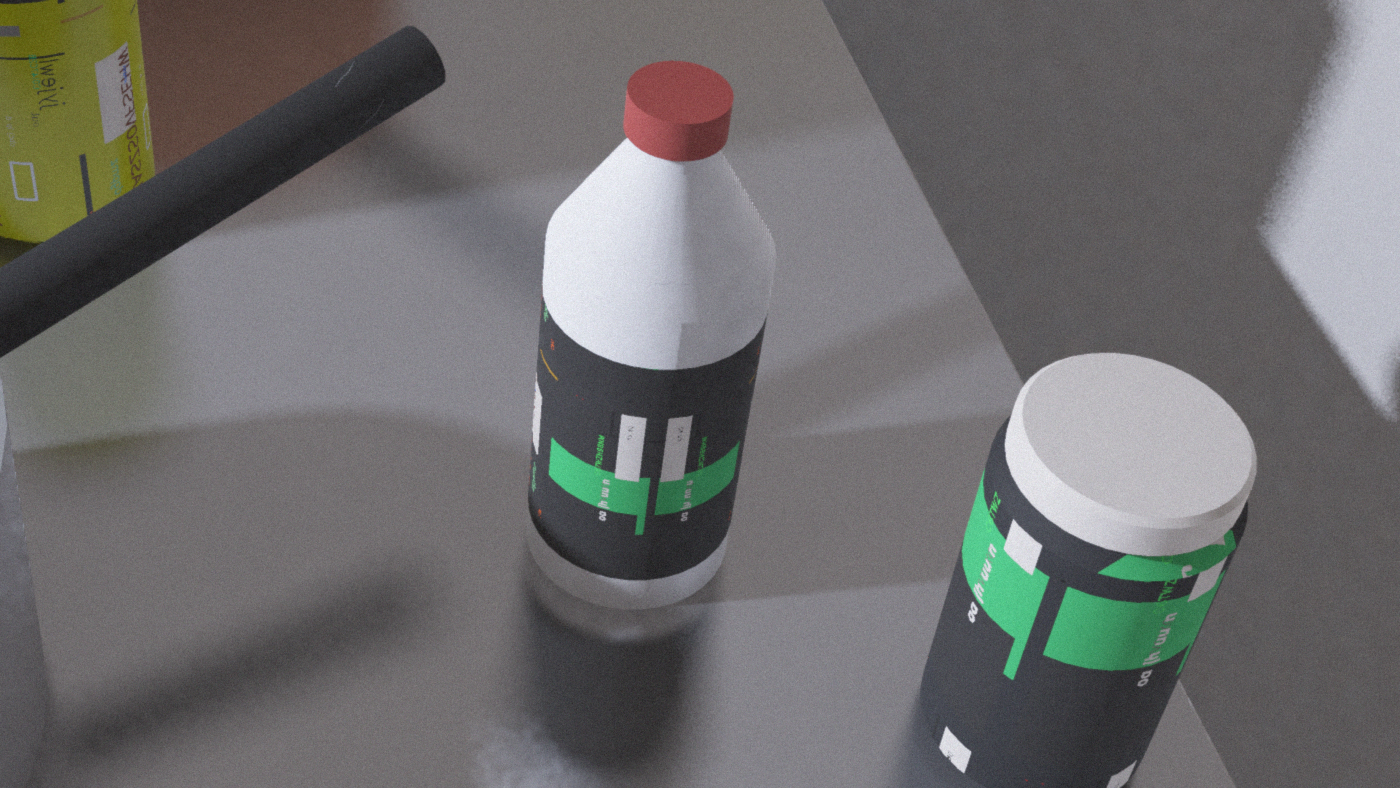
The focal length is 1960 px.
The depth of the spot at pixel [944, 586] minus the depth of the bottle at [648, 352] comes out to 0.103 m.
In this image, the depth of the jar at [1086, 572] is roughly 0.533 m.
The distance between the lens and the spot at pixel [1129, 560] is 0.532 m.
